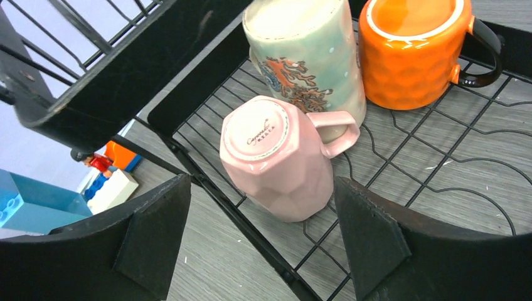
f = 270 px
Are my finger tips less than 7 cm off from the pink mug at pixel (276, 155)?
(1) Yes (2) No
(1) Yes
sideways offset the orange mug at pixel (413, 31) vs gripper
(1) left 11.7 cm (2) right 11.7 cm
(2) right 11.7 cm
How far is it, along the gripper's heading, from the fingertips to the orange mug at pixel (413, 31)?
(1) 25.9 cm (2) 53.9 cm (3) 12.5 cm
(3) 12.5 cm
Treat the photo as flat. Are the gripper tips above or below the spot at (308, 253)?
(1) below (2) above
(2) above
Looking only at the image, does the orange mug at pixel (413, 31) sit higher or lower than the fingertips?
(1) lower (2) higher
(2) higher
